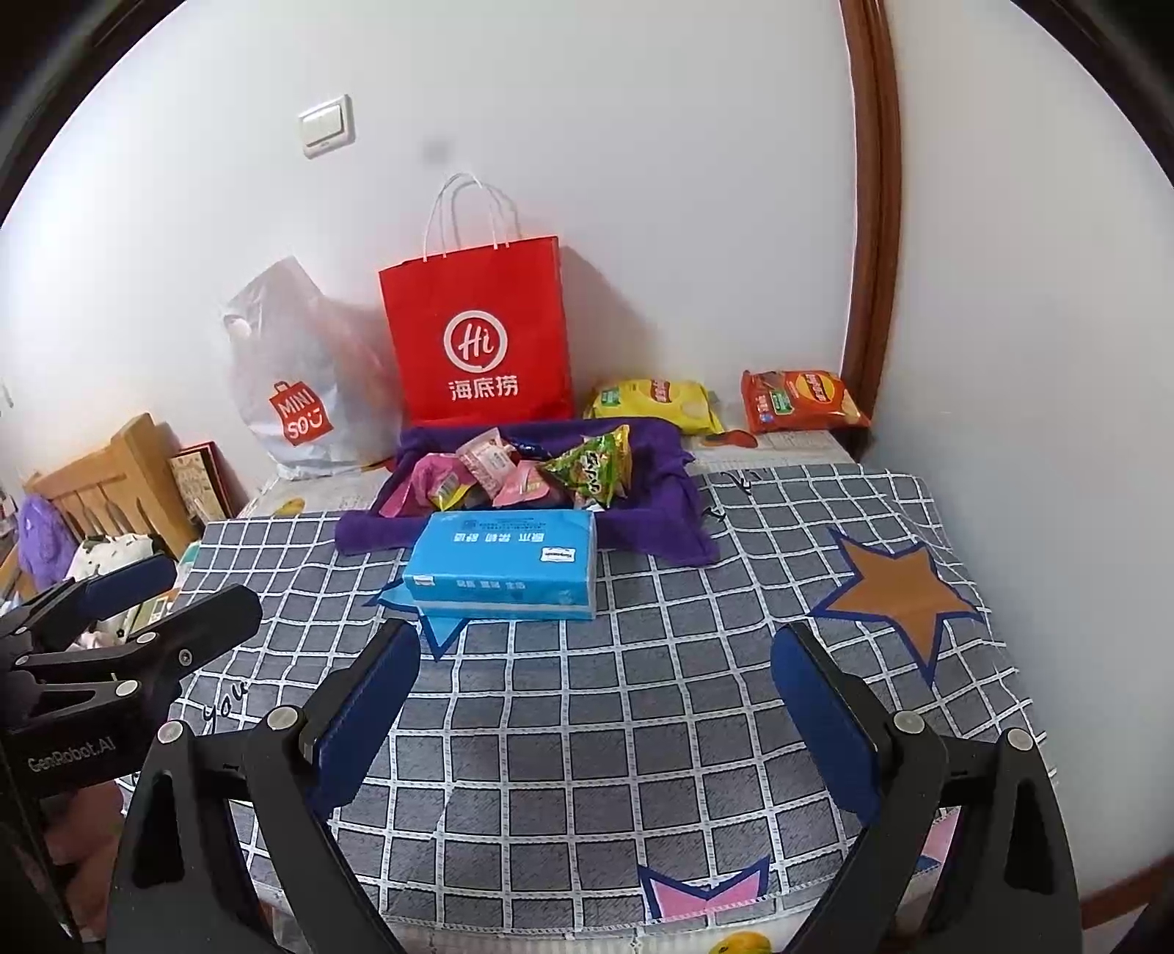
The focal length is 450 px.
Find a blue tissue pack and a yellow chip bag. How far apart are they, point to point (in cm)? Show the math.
Blue tissue pack: at (507, 564), depth ≈ 34.9 cm
Yellow chip bag: at (682, 402), depth ≈ 61.9 cm
Offset across the image ≈ 26.8 cm
Depth offset = 61.9 - 34.9 = 27.0 cm
Distance = √(offset across the image² + depth offset²) = √(26.8² + 27.0²) = 38.0 cm
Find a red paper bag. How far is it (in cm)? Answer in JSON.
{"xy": [478, 326], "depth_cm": 52.7}
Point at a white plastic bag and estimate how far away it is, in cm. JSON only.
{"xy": [312, 369], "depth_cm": 49.0}
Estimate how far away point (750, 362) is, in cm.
67.3
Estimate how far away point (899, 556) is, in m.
0.389
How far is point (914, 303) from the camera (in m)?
0.486
